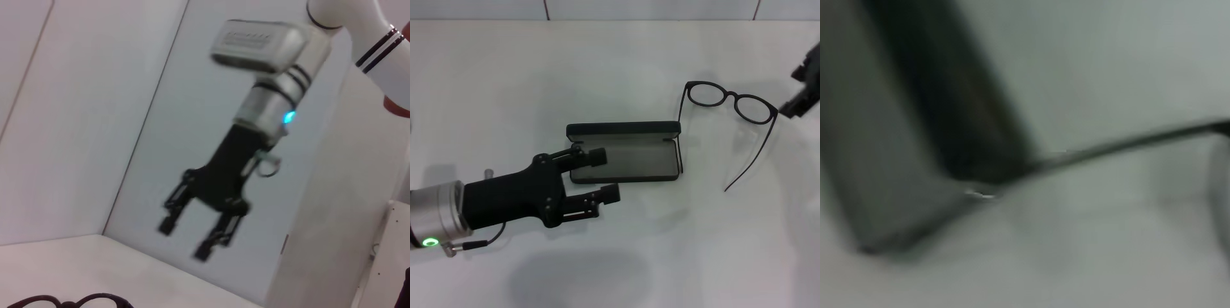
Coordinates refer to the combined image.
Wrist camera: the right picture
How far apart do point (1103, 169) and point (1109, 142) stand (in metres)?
0.014

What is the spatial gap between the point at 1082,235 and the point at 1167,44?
0.107 metres

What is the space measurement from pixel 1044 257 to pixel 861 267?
0.276ft

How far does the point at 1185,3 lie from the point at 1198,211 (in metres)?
0.107

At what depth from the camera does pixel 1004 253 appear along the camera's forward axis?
0.364m

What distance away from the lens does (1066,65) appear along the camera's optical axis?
0.391 m

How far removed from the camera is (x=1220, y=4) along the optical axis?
40.0 cm

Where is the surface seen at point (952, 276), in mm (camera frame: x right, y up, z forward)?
(-33, -55, 362)

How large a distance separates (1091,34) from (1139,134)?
5.7 centimetres

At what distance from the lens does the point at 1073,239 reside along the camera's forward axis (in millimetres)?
366

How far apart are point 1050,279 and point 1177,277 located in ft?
0.189

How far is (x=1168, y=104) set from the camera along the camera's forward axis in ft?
1.267

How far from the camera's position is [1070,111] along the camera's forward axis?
383 mm

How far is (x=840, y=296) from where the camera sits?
363 mm

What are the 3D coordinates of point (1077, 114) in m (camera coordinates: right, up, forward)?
(0.025, 0.019, 0.383)

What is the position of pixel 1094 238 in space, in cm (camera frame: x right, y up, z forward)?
(3.2, -3.9, 36.6)

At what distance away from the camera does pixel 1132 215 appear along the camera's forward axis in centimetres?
37.0

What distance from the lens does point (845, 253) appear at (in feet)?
1.209
